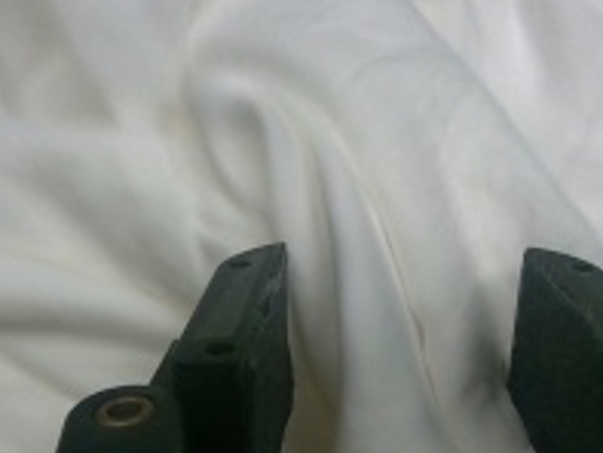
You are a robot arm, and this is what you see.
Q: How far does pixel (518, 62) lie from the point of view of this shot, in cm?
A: 20.8
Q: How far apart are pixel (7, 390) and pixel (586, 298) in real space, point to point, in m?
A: 0.122
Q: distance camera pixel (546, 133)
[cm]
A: 19.3
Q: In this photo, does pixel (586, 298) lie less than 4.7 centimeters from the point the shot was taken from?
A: no
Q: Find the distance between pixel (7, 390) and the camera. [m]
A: 0.147
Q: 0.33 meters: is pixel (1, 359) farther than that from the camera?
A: no
